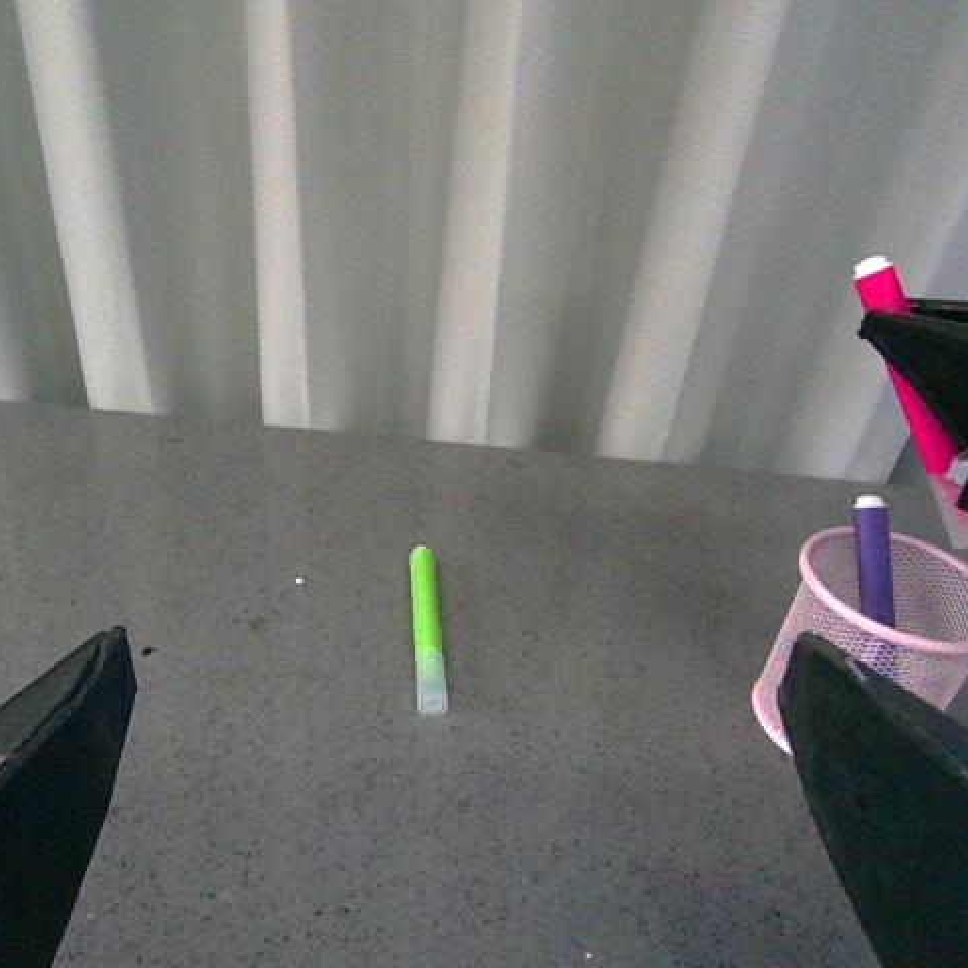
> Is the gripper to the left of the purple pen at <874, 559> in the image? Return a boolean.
True
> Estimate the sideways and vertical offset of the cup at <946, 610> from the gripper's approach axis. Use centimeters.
Right: 27.6 centimetres / down: 17.9 centimetres
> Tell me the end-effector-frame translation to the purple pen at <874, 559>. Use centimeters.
Right: 24.0 centimetres / down: 15.8 centimetres / forward: 25.2 centimetres
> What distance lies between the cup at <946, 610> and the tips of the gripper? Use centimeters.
40.7 centimetres
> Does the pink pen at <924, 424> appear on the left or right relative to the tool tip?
Right
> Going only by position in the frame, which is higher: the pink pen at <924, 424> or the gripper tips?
The pink pen at <924, 424>
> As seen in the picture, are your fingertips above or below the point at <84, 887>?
Above
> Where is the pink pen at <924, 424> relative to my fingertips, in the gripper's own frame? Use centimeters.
Right: 21.0 centimetres / down: 6.5 centimetres / forward: 21.3 centimetres
